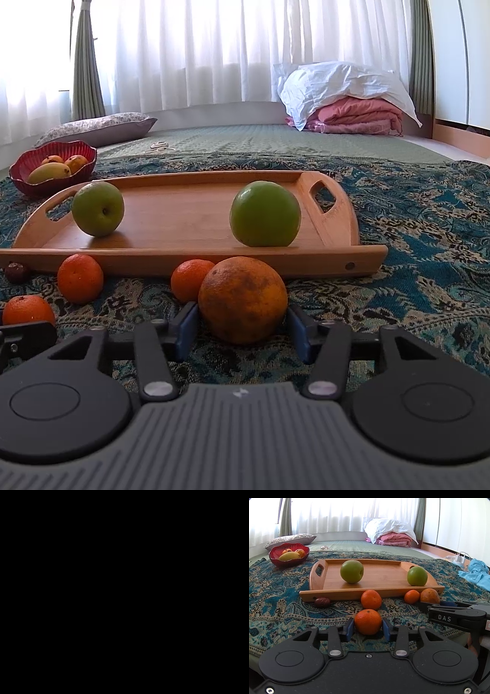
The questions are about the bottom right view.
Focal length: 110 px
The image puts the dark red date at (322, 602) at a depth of 191mm.
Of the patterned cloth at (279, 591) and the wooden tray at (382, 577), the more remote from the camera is the wooden tray.
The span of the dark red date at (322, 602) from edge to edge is 19mm.
